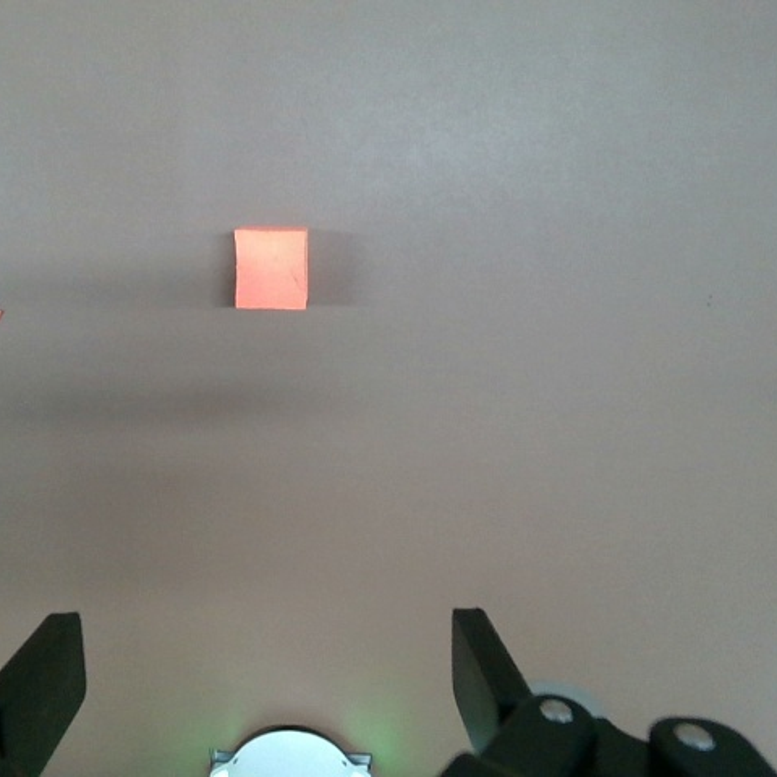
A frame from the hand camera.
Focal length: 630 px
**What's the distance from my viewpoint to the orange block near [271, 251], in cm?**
52.9 centimetres

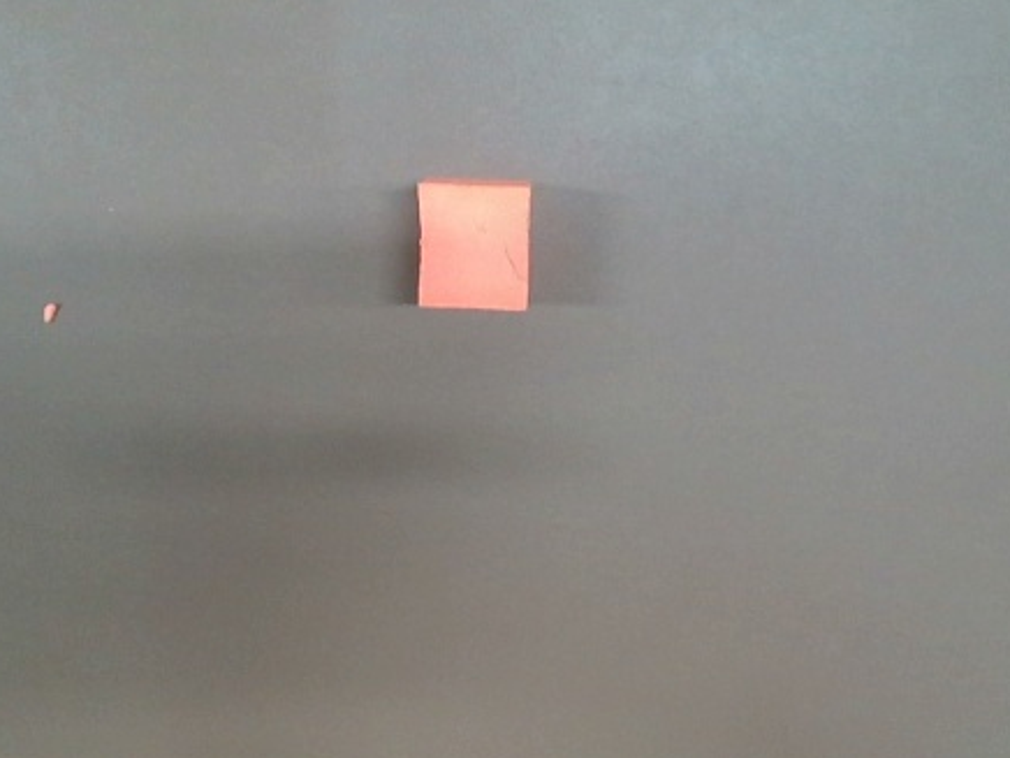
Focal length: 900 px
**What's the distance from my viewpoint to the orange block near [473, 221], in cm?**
48.8 centimetres

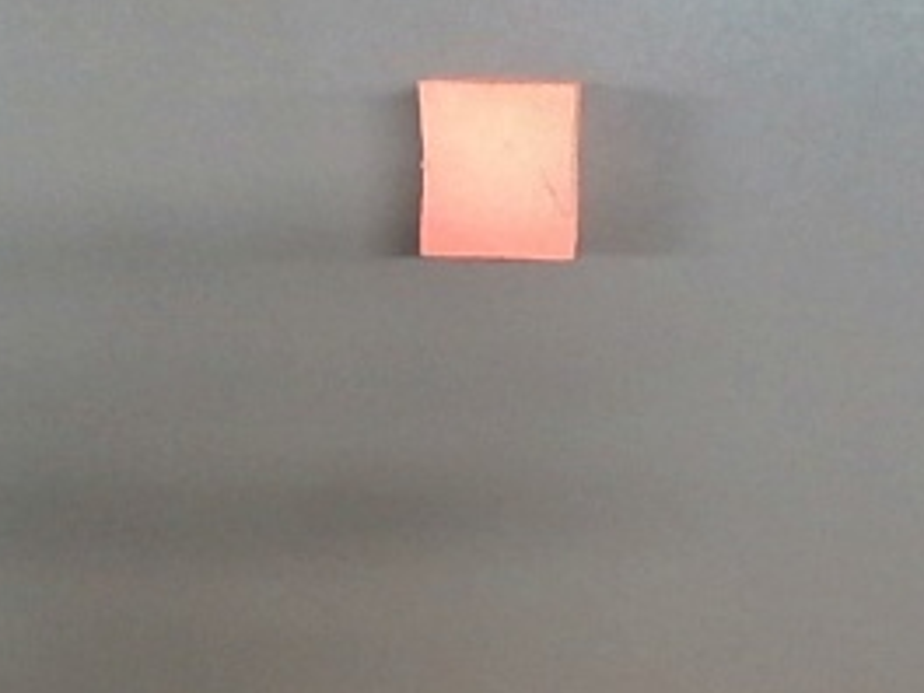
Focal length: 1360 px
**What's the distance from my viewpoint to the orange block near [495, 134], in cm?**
51.6 centimetres

